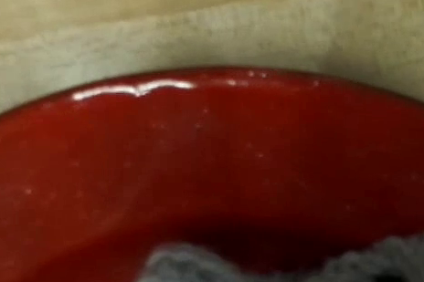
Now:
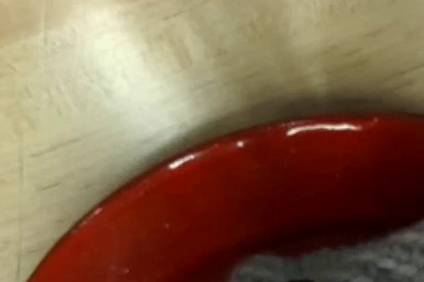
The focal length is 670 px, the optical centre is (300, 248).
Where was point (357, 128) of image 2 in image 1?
moved
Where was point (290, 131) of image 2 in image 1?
moved
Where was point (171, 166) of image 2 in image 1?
moved
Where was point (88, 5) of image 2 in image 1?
out of view
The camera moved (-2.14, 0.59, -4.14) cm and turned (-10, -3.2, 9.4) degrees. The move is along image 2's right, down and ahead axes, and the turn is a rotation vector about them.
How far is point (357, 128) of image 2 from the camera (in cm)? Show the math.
Same point in image 1: it moved, so can't triangulate
Depth by eye ~ 19.8 cm
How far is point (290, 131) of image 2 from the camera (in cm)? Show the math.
Same point in image 1: it moved, so can't triangulate
Depth by eye ~ 19.9 cm
